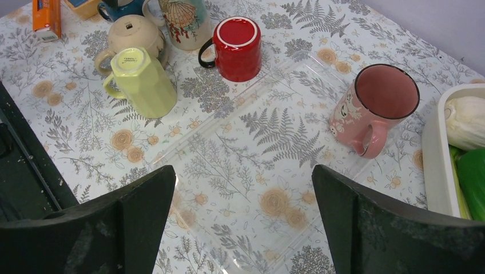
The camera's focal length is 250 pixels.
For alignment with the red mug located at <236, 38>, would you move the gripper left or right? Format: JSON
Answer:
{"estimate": "left"}
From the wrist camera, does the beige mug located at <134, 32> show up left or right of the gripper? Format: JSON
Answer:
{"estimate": "left"}
